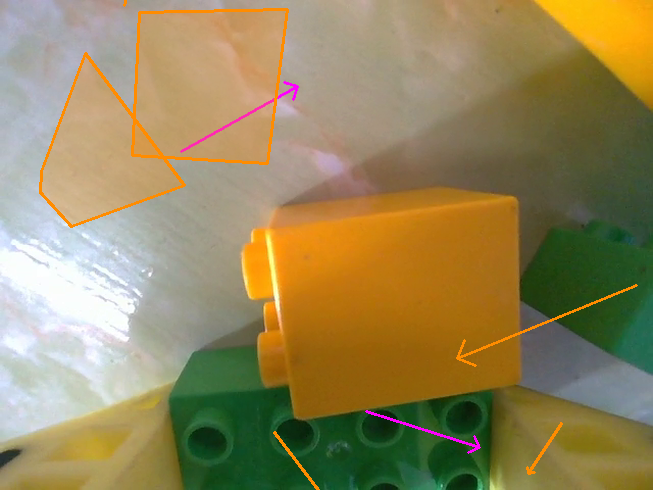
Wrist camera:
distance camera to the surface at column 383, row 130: 0.087 m
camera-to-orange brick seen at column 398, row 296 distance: 0.062 m
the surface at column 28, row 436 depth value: 0.068 m
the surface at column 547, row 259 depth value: 0.092 m
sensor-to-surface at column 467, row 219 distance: 0.060 m
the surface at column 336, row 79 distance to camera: 0.084 m
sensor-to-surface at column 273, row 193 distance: 0.087 m
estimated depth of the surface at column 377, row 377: 0.064 m
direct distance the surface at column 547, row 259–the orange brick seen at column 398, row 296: 0.050 m
